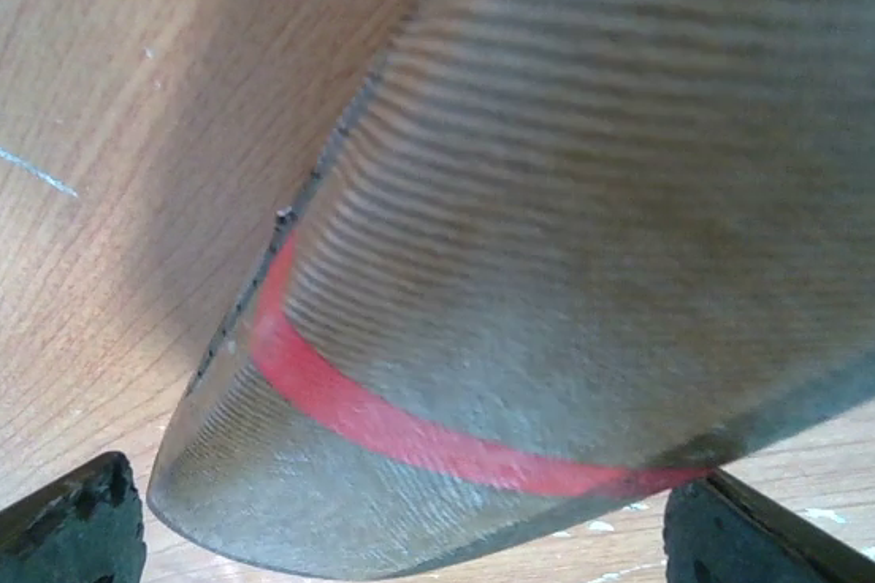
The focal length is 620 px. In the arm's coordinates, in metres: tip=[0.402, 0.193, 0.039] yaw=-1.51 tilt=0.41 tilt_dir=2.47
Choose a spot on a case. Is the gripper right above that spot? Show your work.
Case: pixel (568, 252)
Spot straight below the gripper: (442, 343)
Error right in the image ≈ 0.017 m
Error up in the image ≈ 0.042 m
Image right, in the arm's axes = (cos(yaw), sin(yaw)) = (cos(-1.51), sin(-1.51)) = (0.061, -0.998)
Image up, in the arm's axes = (-sin(yaw), cos(yaw)) = (0.998, 0.061)
Move = error right × image right + error up × image up = 0.017 × (0.061, -0.998) + 0.042 × (0.998, 0.061) = (0.043, -0.014) m
New position = tip + move = (0.402, 0.193) + (0.043, -0.014) = (0.445, 0.179) m
Distance to move = √(0.043² + (-0.014)²) = 0.045 m
Lined up (within 0.02 m)? 0.045 ≥ 0.02, so no
